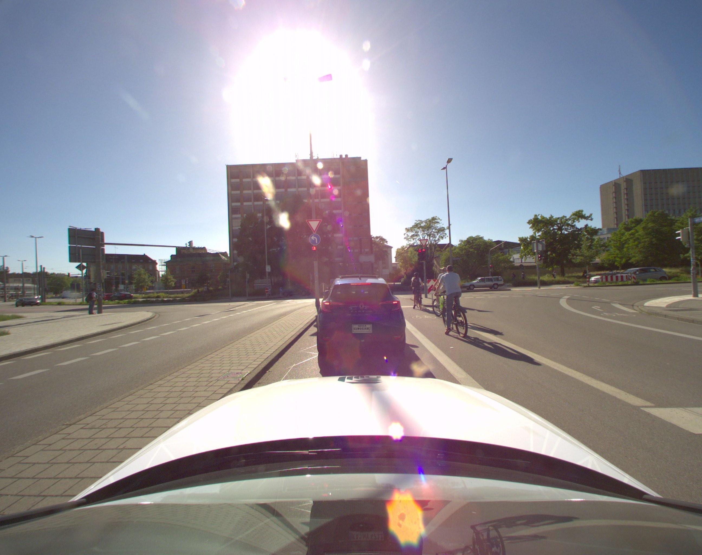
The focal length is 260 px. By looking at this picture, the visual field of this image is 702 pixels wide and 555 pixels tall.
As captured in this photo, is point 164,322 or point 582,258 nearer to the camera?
point 164,322

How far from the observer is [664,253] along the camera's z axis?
45132mm

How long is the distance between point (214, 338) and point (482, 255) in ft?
136

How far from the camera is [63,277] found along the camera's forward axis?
55925mm

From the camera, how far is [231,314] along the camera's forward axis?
13.2m

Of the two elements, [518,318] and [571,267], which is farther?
[571,267]

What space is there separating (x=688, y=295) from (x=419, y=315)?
1286 centimetres

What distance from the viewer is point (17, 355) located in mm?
6592

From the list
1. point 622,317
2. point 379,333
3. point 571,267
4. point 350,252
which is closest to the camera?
point 379,333

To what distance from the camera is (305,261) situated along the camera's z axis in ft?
174

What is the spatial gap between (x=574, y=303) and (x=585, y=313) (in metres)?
2.97

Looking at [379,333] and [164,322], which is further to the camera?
[164,322]

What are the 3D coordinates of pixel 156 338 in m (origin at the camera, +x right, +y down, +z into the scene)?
(-5.85, 1.80, 7.68)

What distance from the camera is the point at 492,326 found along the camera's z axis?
25.5 feet

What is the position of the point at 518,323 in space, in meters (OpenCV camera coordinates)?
(5.12, 1.48, 8.26)

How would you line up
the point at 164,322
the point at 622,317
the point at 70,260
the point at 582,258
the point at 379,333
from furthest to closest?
1. the point at 582,258
2. the point at 70,260
3. the point at 164,322
4. the point at 622,317
5. the point at 379,333

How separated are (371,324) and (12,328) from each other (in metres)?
18.8

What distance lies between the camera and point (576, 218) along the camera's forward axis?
148ft

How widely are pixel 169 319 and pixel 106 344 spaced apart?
6053 millimetres

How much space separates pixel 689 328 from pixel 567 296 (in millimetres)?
8512

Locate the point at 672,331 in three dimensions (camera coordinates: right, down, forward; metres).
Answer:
(8.02, 1.38, 6.66)

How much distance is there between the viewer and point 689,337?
6.00 m

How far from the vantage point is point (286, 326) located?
25.5 feet
